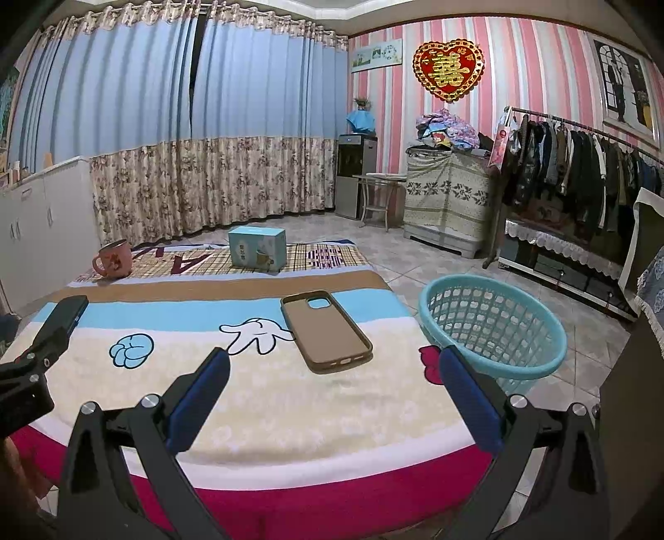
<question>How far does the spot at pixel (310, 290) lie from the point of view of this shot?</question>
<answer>Depth: 40.8 centimeters.</answer>
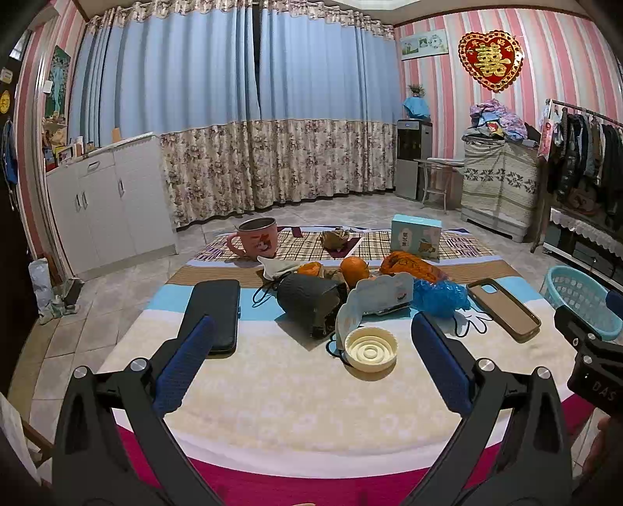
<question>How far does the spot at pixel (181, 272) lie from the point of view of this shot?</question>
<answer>Depth: 43.6 centimeters.</answer>
